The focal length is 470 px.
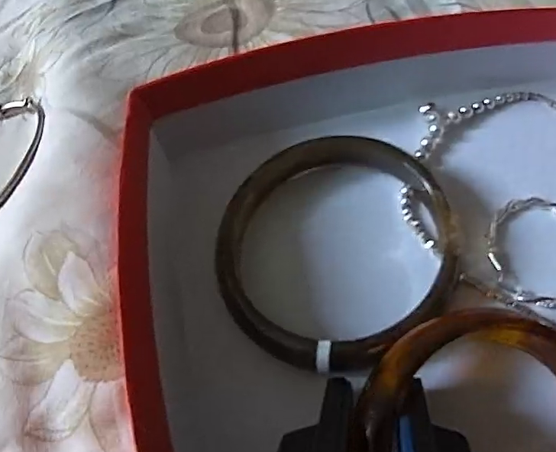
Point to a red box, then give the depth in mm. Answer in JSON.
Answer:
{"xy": [137, 229], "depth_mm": 132}

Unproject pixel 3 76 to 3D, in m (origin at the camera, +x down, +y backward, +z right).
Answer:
(-0.089, -0.233, -0.166)

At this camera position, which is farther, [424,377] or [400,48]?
[400,48]

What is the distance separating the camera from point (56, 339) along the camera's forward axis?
139 millimetres

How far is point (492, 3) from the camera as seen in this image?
0.21 metres

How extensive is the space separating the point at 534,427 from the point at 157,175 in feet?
0.47

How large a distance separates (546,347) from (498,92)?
0.11 metres

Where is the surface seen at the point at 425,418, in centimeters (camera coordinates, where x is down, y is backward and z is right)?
(4.2, -9.2, 3.1)

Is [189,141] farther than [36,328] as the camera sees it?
Yes

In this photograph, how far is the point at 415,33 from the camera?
0.490 ft

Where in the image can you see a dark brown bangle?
(260, 305)

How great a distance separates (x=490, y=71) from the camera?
0.16 m

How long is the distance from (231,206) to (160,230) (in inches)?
0.95

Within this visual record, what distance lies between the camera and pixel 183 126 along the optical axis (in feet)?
0.53

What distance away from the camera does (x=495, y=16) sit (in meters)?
0.14

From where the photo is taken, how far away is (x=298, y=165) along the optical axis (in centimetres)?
15.8

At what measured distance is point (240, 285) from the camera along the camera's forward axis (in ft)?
0.46

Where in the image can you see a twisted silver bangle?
[542,252]
